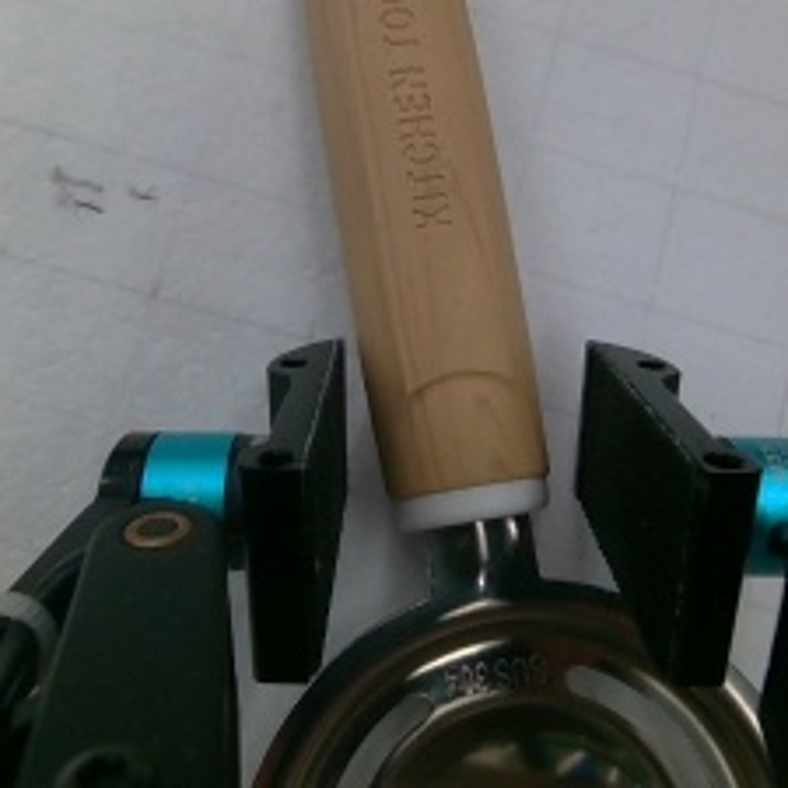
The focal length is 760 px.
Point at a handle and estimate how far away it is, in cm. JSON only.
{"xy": [404, 113], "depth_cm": 9.8}
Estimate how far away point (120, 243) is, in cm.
11.1
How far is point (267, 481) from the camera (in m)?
0.068
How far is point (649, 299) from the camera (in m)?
0.117
